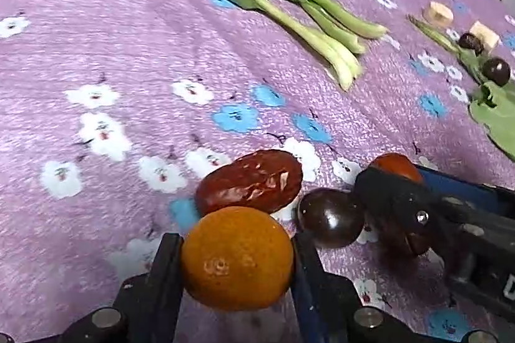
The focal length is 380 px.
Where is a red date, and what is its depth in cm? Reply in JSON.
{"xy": [264, 181], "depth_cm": 14.6}
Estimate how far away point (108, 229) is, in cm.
14.2
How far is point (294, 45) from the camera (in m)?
0.237
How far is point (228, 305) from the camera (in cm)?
10.2
